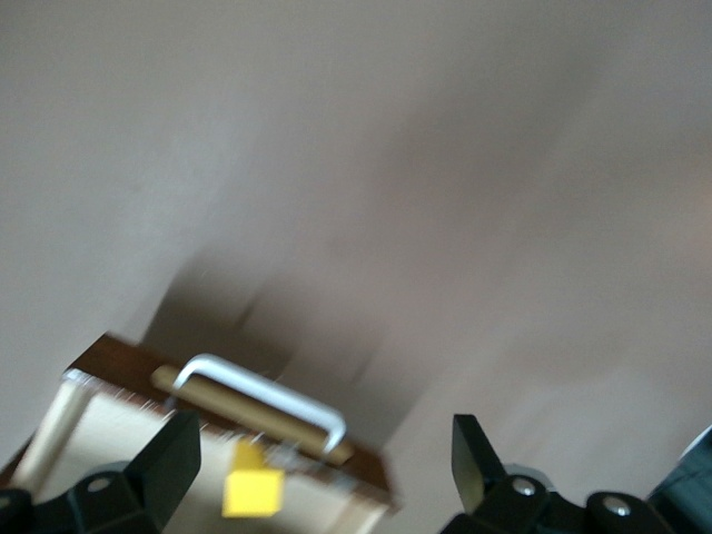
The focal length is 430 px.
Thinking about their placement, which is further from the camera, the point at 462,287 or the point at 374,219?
the point at 462,287

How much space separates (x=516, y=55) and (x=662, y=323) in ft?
1.403

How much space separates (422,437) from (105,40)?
62.4 cm

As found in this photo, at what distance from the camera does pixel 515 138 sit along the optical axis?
0.507 meters

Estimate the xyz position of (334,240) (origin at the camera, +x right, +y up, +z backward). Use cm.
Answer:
(-3.0, 3.4, -52.3)

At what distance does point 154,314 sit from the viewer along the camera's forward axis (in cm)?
52.8

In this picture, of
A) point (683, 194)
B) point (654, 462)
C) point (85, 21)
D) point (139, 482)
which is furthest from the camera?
point (654, 462)

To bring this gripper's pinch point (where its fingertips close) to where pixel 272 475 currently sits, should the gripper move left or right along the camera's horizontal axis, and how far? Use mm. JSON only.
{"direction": "left", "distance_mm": 72}

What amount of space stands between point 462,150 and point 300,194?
0.196m

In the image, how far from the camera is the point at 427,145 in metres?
0.500

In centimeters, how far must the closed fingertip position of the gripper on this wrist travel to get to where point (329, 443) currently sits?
30.5

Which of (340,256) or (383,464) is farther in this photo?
(340,256)

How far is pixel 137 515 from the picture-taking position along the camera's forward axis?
0.091m

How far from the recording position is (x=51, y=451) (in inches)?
15.66

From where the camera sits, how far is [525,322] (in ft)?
1.919

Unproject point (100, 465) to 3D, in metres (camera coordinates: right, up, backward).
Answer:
(-0.270, -0.206, -0.445)

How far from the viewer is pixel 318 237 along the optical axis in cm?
52.0

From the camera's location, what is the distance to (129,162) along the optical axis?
18.61 inches

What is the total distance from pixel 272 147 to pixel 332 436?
32.0 centimetres

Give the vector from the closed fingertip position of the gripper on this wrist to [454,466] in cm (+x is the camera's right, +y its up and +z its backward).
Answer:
(4.3, -0.7, 1.9)

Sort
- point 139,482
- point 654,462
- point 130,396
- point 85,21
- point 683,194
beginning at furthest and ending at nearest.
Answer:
point 654,462, point 683,194, point 85,21, point 130,396, point 139,482

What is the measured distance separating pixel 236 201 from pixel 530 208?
0.358 metres

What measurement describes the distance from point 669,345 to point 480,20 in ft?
1.713

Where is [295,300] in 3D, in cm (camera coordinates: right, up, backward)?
(-8.0, -4.0, -54.2)

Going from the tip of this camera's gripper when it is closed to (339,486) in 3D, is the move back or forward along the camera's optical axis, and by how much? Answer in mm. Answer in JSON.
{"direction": "forward", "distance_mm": 252}

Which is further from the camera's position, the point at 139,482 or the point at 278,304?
the point at 278,304

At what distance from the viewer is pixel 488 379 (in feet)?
1.991
